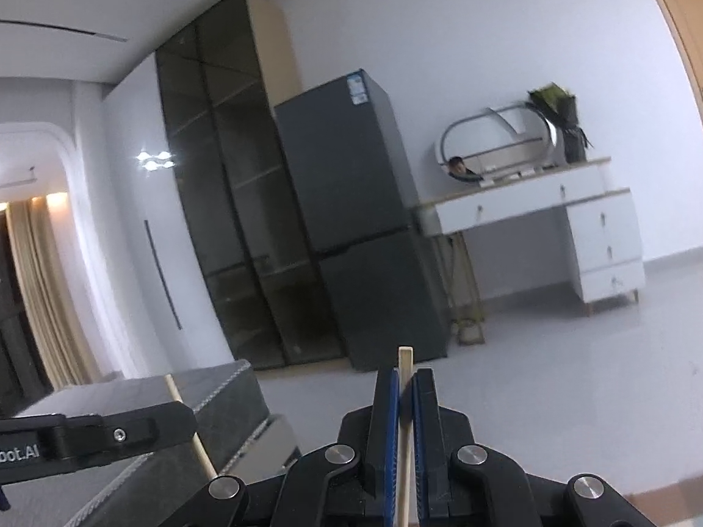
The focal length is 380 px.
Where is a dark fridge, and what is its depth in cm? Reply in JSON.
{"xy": [346, 160], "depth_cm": 160.8}
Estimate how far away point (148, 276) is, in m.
2.157
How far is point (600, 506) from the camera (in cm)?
5.8
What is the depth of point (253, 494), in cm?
6.9
